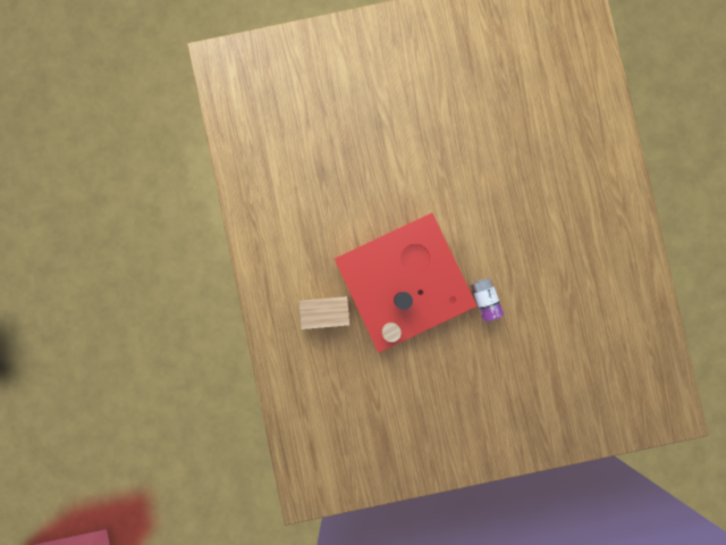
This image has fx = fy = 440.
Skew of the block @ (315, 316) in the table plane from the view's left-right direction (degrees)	5°
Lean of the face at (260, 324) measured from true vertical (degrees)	90°
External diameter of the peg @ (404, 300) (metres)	0.027 m
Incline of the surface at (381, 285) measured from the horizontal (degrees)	0°
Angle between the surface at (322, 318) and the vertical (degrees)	90°
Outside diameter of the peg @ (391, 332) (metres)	0.028 m
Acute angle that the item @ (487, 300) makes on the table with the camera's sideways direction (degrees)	70°
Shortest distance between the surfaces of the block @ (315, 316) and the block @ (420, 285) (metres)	0.006 m
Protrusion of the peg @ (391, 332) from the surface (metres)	0.012 m
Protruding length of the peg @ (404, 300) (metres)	0.031 m
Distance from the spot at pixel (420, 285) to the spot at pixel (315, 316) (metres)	0.167 m
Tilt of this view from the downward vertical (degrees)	2°
